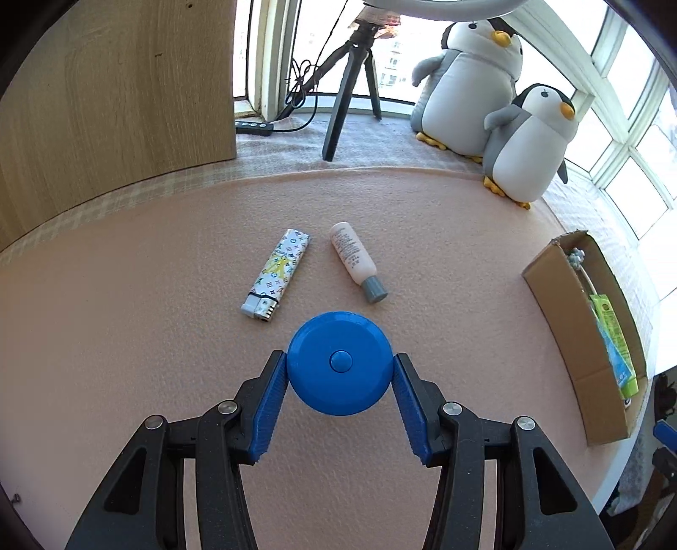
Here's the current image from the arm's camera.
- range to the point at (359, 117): 0.382 m
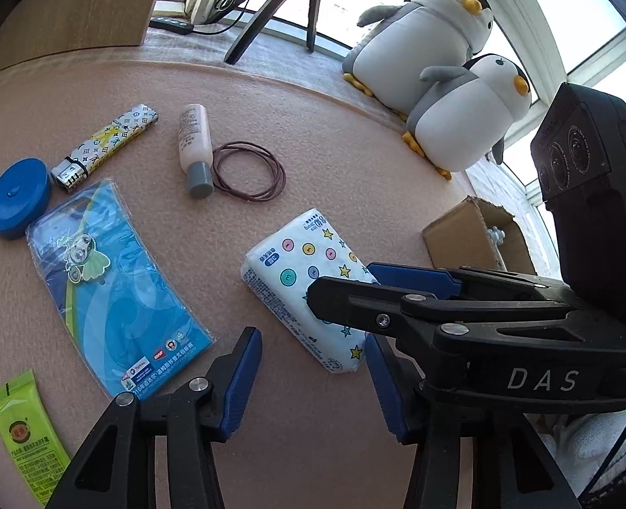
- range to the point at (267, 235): 0.155 m
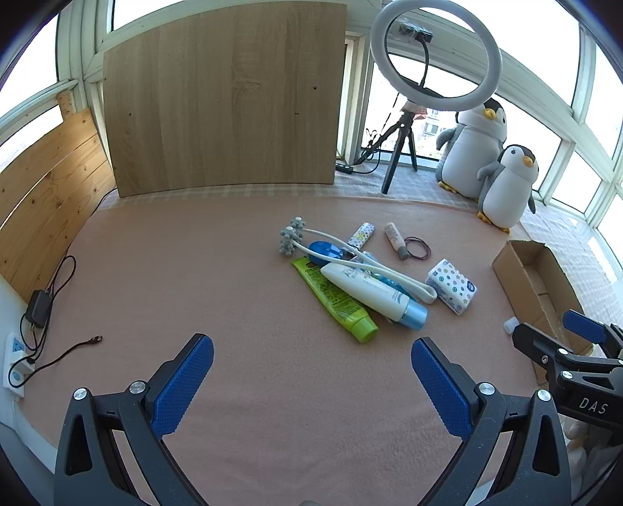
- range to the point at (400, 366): 0.254 m
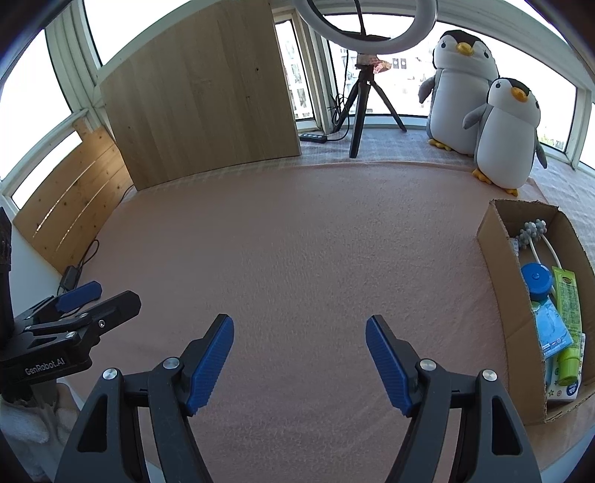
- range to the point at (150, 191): 0.558 m
